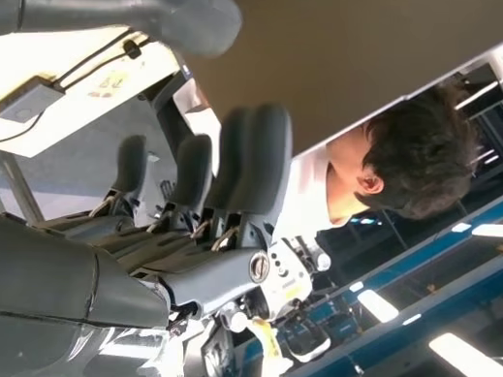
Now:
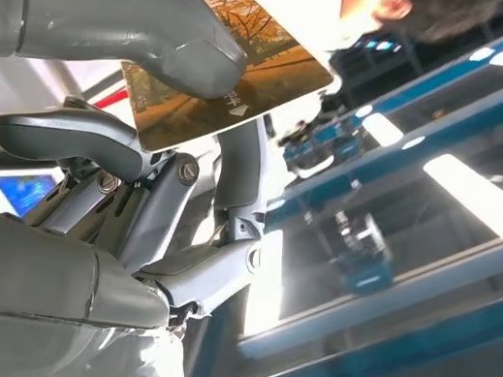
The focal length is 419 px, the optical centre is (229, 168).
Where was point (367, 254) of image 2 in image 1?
out of view
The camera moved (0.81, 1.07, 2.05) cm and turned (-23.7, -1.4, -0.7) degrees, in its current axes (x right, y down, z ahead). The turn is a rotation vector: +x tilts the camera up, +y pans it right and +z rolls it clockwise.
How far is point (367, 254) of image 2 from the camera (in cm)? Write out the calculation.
Match in image 1: out of view, so can't triangulate
Depth by eye ≈ 219.1 cm
